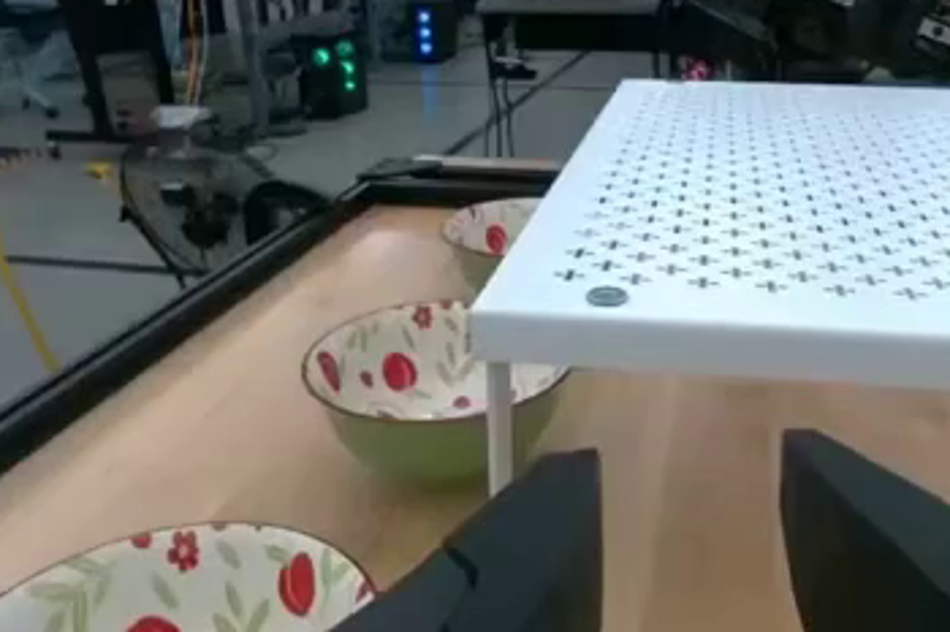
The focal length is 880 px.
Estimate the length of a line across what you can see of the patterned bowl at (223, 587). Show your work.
Physical size ≈ 10.4 cm
Edges: (2, 596), (371, 586)
Size in pixels = √((371 − 2)² + (596 − 586)²) = 369 px
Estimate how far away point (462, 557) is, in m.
0.073
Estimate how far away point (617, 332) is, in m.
0.197
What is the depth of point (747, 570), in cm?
34.9
